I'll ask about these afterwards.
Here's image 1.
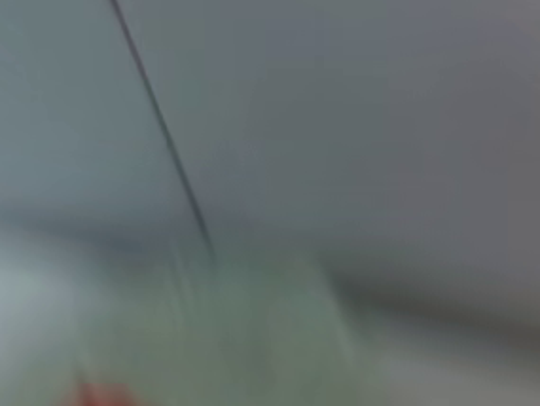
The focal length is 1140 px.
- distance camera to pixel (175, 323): 23.9 inches
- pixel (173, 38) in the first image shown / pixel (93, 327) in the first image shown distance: 6.4 inches
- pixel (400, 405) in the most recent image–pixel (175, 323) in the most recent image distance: 5.3 inches
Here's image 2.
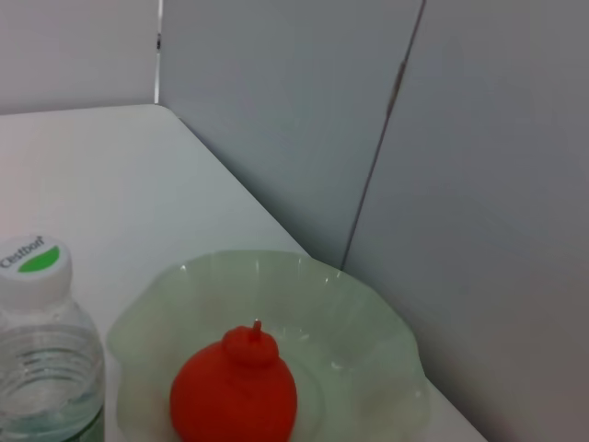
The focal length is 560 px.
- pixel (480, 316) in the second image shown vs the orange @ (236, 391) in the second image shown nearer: the orange @ (236, 391) in the second image shown
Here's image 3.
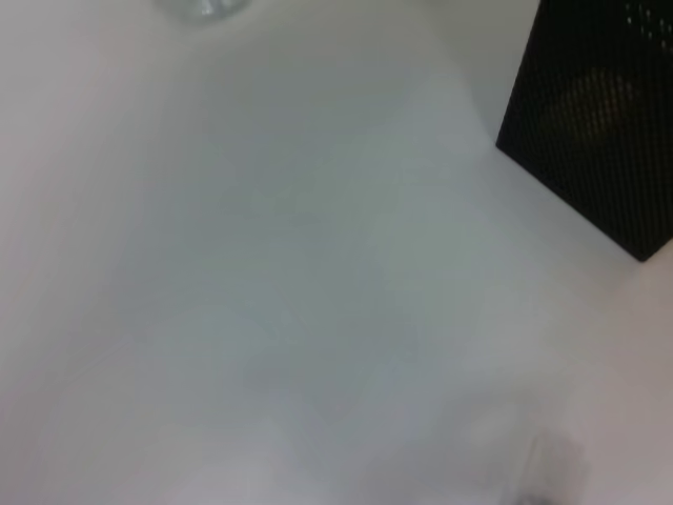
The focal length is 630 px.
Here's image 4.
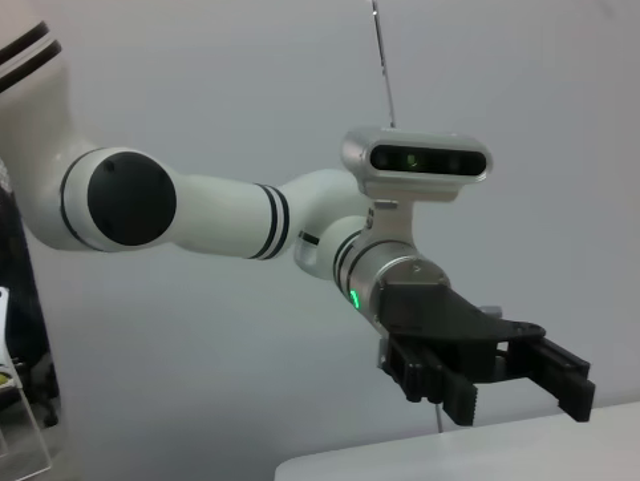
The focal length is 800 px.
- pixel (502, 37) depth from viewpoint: 33.4 inches
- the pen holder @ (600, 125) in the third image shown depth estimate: 7.8 inches
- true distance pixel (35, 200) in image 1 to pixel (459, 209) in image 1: 12.5 inches
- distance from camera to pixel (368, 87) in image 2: 19.2 inches
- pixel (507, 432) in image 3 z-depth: 8.5 inches
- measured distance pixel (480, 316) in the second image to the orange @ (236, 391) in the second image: 8.1 inches
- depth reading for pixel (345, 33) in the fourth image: 33.2 inches
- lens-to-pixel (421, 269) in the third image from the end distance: 19.1 inches
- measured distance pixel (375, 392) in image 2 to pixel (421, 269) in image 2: 4.8 inches
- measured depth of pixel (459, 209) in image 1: 22.6 inches
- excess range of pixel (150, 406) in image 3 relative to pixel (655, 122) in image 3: 2.0 inches
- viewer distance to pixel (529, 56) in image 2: 14.6 inches
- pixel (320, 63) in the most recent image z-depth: 33.3 inches
